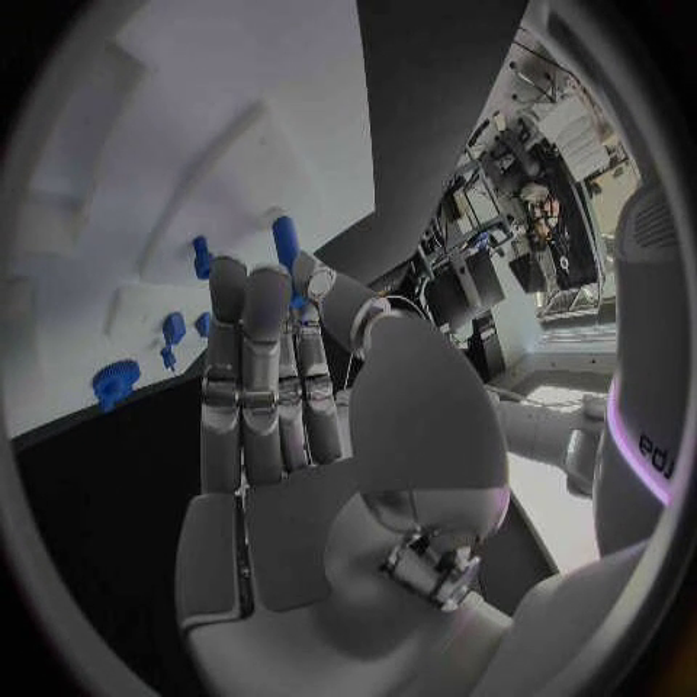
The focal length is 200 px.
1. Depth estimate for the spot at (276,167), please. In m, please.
Depth: 0.088 m.
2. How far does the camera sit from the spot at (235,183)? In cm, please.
Its depth is about 8.0 cm.
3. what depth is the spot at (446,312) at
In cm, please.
Maybe 112.7 cm.
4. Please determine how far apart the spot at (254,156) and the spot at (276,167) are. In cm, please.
roughly 1.7 cm
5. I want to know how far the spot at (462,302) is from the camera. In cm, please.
Close to 104.6 cm.
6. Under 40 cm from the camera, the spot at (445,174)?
Yes
